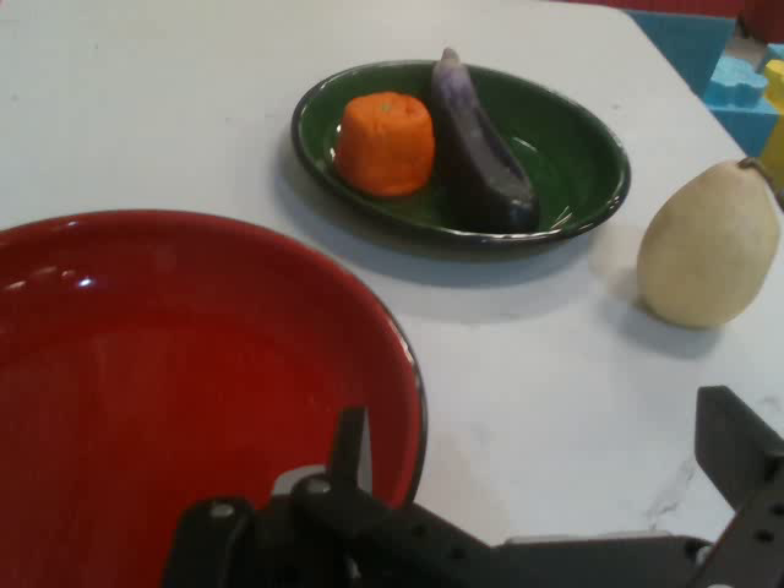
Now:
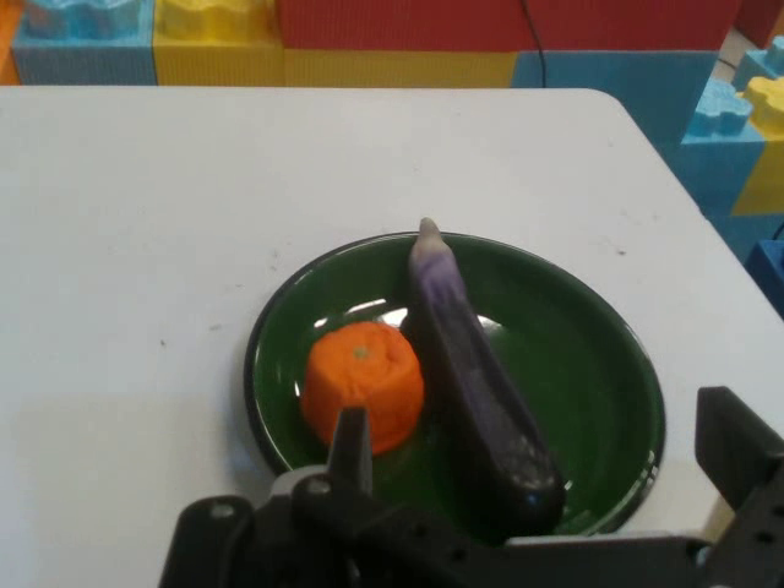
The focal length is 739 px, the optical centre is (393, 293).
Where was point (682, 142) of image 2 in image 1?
hidden
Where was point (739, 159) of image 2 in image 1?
[751, 128]
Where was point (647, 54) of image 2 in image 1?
[663, 15]
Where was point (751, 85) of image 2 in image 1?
[765, 63]
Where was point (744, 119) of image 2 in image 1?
[756, 89]
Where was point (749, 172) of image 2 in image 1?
[760, 142]
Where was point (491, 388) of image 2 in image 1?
[488, 143]
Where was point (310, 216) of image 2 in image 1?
[351, 61]
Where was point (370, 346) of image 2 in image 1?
[394, 103]
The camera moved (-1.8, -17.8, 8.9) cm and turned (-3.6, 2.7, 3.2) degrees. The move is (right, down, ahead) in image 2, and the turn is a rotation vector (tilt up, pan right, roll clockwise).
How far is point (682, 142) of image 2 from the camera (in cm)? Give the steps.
Same point in image 1: hidden, so can't triangulate
Depth ≈ 112.1 cm
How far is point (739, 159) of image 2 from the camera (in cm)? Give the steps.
Same point in image 1: (751, 128)
Lens distortion: small
Without the rotation = (751, 128) rotated by (3.6, -2.7, -3.2) degrees = (704, 64)
Parallax in y = 64 − 159 = -95 px
Pixels from centre = 64 − 293 = -229 px
Depth = (focal length × move down − pixels from centre × move ahead) / parallax = (739 × (-17.8) − (-229) × 8.9) / (-95) = (-13154.2 − (-2038.1)) / (-95) = -11116.1 / (-95) = 117.0 cm
